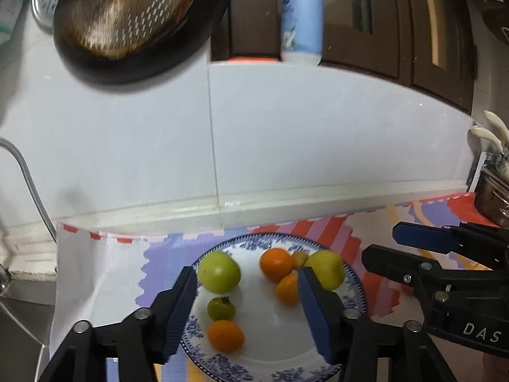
Q1. Width across the green fruit located at (218, 271), please. Give it in cm.
A1. about 4.7 centimetres

Q2. What's the distance to the blue-patterned plate from the camera position in cm?
A2. about 17.7 centimetres

Q3. Along the viewing direction, how far away is the green tomato located at (220, 309) in cm?
A3. about 20.6 centimetres

